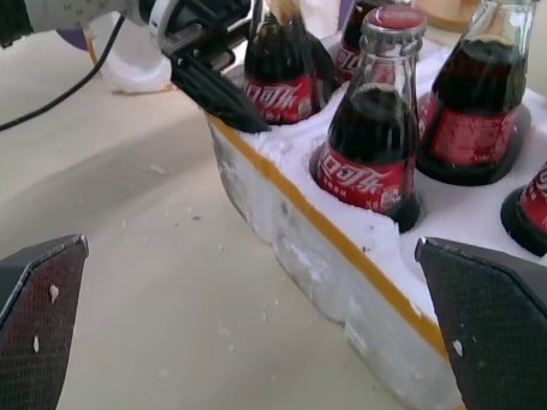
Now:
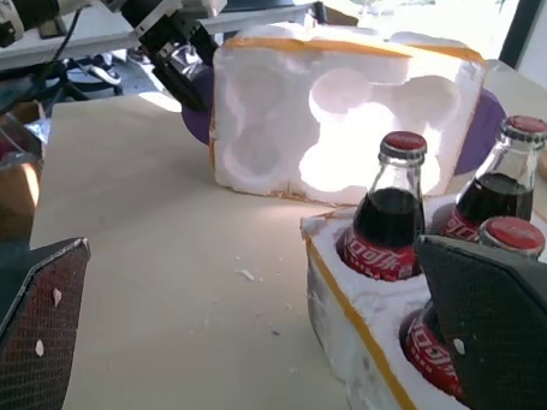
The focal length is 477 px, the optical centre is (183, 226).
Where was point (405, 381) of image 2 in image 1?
[323, 208]
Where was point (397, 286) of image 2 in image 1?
[300, 126]
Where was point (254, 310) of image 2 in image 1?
[170, 202]
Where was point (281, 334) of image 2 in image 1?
[202, 217]
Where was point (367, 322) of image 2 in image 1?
[276, 165]
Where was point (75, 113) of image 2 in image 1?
out of view
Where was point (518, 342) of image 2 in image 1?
on the gripper
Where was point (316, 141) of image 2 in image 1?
hidden
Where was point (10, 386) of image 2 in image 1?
on the gripper
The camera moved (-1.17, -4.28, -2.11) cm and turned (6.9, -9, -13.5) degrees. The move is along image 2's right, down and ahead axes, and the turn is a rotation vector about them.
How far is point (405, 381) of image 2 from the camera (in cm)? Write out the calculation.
Same point in image 1: (323, 208)
Lens distortion: small
Corrected for the turn = (323, 208) rotated by (-6.9, 9, 13.5) degrees = (403, 311)
Disparity in y = 311 - 381 = -70 px
Pixels from centre = 311 - 226 = 85 px
Depth = (focal length * move down - pixels from centre * move ahead) / disparity = (477 * (-4.28) - 85 * (-2.11)) / (-70) = (-2041.56 - (-179.35)) / (-70) = -1862.21 / (-70) = 26.6 cm
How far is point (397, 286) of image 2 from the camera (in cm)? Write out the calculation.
Same point in image 1: (300, 126)
Lens distortion: small
Corrected for the turn = (300, 126) rotated by (-6.9, 9, 13.5) degrees = (395, 221)
Disparity in y = 221 - 286 = -65 px
Pixels from centre = 221 - 226 = -5 px
Depth = (focal length * move down - pixels from centre * move ahead) / disparity = (477 * (-4.28) - (-5) * (-2.11)) / (-65) = (-2041.56 - 10.55) / (-65) = -2052.11 / (-65) = 31.6 cm
